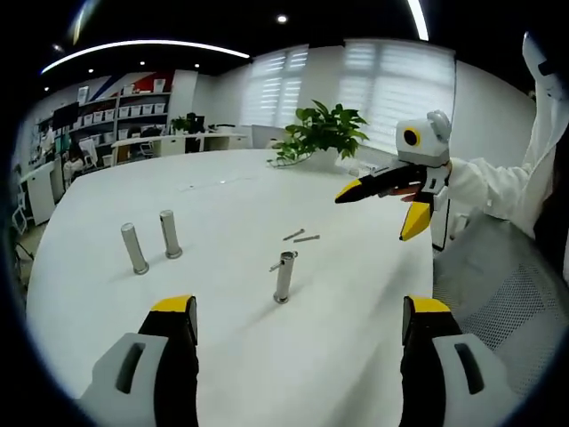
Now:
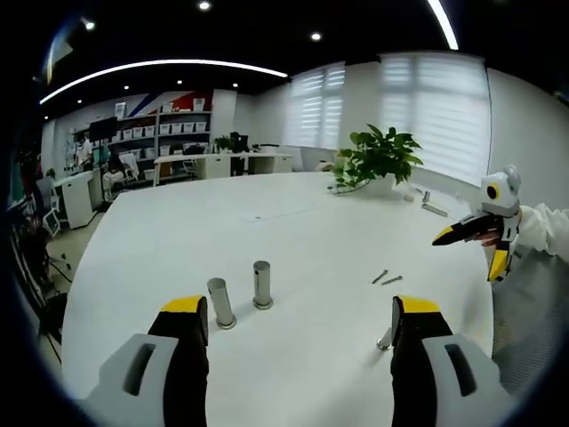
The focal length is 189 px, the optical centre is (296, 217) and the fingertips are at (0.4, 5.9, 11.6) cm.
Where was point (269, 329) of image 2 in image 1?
[176, 275]
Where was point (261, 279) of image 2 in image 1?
[166, 226]
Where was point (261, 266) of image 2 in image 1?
[165, 214]
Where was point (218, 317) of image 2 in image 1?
[134, 265]
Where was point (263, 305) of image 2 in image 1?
[172, 254]
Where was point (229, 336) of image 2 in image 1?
[141, 281]
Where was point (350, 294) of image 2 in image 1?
[257, 248]
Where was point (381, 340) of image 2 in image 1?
[277, 292]
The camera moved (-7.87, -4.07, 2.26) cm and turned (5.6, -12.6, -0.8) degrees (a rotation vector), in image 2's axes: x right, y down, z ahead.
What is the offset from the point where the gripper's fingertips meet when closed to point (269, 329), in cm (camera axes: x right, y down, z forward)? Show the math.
Match in image 1: (176, 275)
Lens distortion: too large to triangulate
Estimated depth ≈ 19.0 cm
Right of the camera ≈ -3.1 cm
Down from the camera ≈ 13.1 cm
Offset = (right, down, depth) - fingertips = (-3.1, 13.1, 19.0) - (0.4, 5.9, 11.6) = (-3.5, 7.2, 7.4) cm
Is that point where the fingertips would close? no
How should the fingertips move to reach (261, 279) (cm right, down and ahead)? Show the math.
Match in image 1: (166, 226)
Lens distortion: too large to triangulate
Estimated depth ≈ 20.5 cm
Right of the camera ≈ -4.0 cm
Down from the camera ≈ 7.1 cm
Offset = (right, down, depth) - fingertips = (-4.0, 7.1, 20.5) - (0.4, 5.9, 11.6) = (-4.4, 1.2, 8.9) cm
Is that point where the fingertips would close? no
